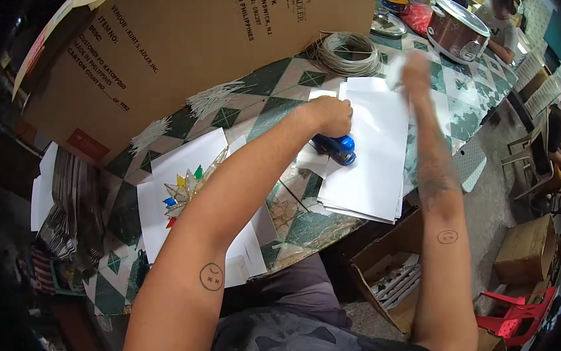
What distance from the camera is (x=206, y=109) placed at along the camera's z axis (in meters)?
0.50

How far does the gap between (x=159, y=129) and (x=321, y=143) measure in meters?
0.46

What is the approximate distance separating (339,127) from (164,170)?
431 millimetres

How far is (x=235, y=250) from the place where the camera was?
15.22 inches

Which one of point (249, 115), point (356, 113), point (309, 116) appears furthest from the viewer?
point (249, 115)

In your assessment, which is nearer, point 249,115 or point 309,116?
point 309,116

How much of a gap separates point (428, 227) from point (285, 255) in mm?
272

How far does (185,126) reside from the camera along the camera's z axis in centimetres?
50.5

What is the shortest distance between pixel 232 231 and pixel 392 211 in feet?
1.01

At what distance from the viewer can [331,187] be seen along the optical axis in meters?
0.40

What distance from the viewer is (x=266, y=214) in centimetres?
38.2

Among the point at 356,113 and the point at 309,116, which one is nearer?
the point at 309,116

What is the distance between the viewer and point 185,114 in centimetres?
51.2

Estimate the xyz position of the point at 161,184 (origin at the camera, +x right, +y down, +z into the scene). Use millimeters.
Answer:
(-300, 27, 445)

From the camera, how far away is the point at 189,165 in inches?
17.81

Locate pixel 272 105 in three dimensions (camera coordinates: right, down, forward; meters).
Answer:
(-0.022, -0.178, 0.490)

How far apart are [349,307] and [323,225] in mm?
882

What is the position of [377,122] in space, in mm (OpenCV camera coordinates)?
(226, -123, 421)

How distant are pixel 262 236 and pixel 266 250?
0.03m

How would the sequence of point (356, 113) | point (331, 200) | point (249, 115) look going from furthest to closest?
point (249, 115)
point (356, 113)
point (331, 200)

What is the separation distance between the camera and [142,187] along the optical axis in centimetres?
44.2

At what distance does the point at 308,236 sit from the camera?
37.9 cm

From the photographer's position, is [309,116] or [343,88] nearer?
[309,116]
